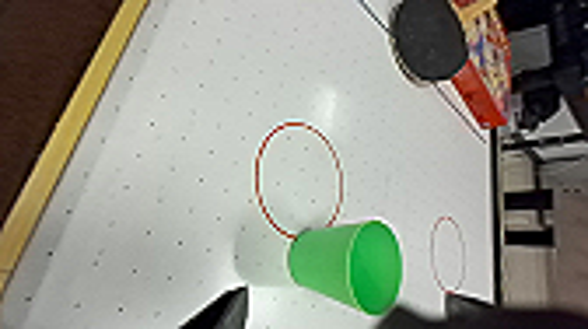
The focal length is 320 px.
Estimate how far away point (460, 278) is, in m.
0.53
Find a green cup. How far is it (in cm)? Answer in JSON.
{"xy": [344, 267], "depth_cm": 24.2}
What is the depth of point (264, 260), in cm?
28.6
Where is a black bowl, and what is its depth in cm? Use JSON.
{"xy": [428, 40], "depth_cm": 50.4}
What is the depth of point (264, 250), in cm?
28.8
